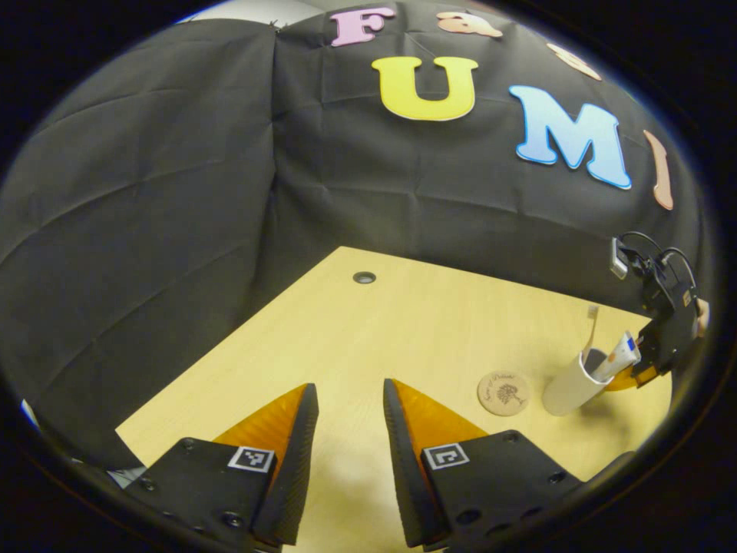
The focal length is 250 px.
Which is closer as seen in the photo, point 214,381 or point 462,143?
point 214,381

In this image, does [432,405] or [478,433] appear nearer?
[478,433]

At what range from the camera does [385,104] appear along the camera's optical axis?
0.629 meters

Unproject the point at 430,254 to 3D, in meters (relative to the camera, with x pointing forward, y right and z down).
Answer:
(0.790, 0.205, -0.082)

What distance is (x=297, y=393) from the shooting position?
0.121 metres

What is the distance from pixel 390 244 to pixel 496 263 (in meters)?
0.364

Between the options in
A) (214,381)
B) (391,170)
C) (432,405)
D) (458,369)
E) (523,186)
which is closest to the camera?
(432,405)

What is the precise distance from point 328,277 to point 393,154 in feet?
1.622

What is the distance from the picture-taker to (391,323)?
1.699ft

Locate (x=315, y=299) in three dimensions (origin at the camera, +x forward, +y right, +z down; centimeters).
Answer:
(58.4, -12.9, 6.2)

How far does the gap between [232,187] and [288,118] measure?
0.405 metres

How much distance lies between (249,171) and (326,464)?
40.87 inches

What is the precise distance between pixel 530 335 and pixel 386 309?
0.359 m

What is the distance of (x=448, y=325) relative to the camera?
20.32 inches

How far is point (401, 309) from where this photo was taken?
0.561 metres

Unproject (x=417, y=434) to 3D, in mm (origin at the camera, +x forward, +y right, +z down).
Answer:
(80, 22, 73)

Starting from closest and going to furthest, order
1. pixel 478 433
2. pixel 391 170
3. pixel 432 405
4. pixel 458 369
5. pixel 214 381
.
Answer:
pixel 478 433, pixel 432 405, pixel 214 381, pixel 458 369, pixel 391 170

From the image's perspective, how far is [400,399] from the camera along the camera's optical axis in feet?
0.376

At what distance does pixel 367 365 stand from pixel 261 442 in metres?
0.359

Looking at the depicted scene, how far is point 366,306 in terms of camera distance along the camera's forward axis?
1.861ft

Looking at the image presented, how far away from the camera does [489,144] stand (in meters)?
0.579

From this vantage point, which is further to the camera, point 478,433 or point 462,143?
point 462,143

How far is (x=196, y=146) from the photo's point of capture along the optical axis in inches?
21.23
